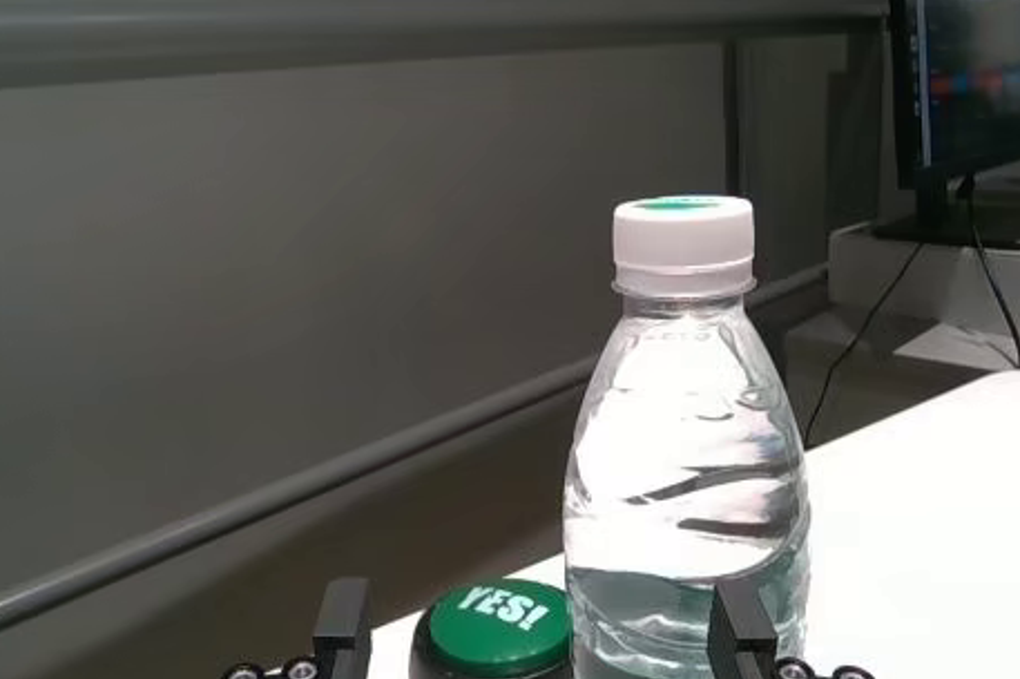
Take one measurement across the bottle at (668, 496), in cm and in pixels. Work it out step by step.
Physical span: about 5.6 cm
Endpoints: (565, 496), (806, 496)
Apparent span = 806 - 565 = 241 px
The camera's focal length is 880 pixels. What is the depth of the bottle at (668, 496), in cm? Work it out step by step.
Distance from the camera = focal length * physical span / apparent span = 880 * 5.6 / 241 = 20.4 cm
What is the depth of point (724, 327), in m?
0.195
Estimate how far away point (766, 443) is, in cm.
19.3
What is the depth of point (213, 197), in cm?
81.8
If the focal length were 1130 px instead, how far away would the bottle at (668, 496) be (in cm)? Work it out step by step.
Distance from the camera = focal length * physical span / apparent span = 1130 * 5.6 / 241 = 26.3 cm
